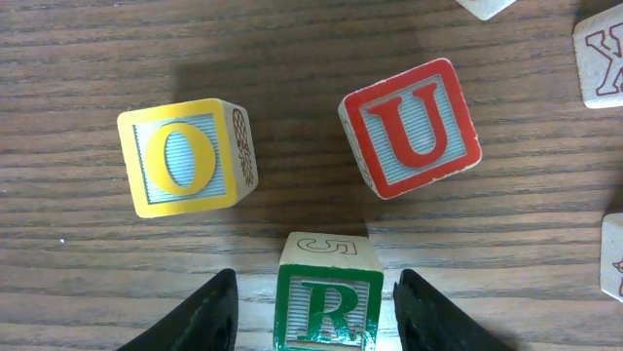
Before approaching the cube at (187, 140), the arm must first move 33 millimeters left and 43 millimeters up.
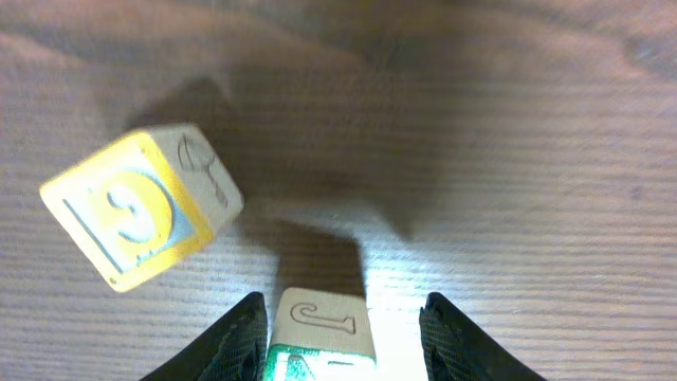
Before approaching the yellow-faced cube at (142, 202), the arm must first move 45 millimeters left and 35 millimeters up.
